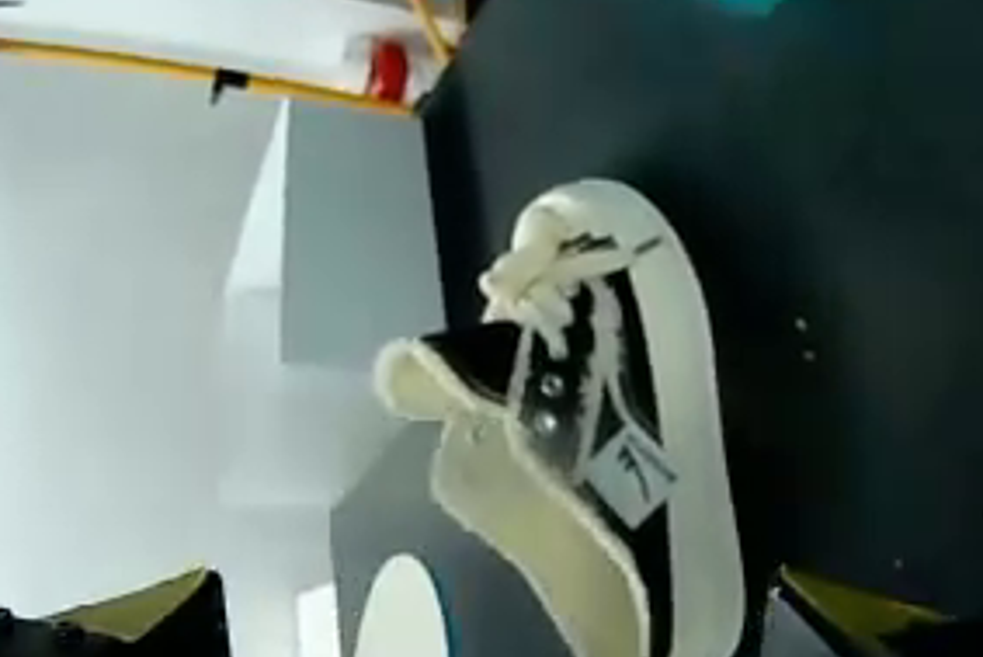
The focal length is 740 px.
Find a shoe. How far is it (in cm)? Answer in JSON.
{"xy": [578, 404], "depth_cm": 30.2}
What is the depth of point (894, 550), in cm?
23.1
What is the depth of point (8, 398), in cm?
150.3
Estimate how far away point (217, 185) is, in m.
2.008
